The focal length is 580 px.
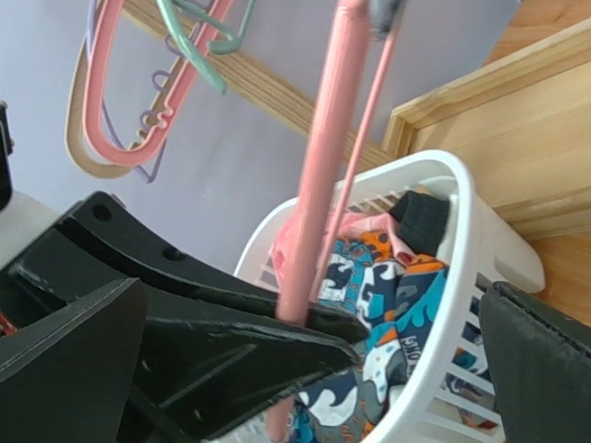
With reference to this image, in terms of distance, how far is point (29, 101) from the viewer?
2.278ft

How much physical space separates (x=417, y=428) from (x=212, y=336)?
0.996ft

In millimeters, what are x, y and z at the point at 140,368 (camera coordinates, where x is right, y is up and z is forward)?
(-58, -55, 219)

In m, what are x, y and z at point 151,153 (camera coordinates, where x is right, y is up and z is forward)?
(-0.139, 0.066, 0.570)

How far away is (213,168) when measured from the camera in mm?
792

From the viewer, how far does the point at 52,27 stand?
2.249 feet

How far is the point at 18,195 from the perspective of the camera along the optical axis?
0.231 metres

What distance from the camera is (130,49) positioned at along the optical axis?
25.35 inches

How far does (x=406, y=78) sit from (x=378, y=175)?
0.292 metres

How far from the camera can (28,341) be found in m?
0.102

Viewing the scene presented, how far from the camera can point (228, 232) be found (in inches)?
32.14

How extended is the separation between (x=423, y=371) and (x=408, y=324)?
0.321 feet

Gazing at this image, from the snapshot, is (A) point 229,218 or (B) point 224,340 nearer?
(B) point 224,340

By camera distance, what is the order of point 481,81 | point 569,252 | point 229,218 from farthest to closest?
point 229,218
point 481,81
point 569,252

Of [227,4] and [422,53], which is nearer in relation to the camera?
[227,4]

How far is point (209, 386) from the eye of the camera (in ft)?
0.731

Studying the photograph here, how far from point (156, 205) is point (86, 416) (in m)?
0.678

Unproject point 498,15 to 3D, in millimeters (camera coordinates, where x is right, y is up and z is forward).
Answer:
(314, 318, 887)

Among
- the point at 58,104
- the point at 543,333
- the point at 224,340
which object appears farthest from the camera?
the point at 58,104

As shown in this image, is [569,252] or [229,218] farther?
[229,218]

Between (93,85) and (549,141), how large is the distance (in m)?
0.495

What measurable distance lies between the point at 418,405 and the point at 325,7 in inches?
21.41

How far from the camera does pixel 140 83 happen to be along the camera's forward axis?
64.9cm
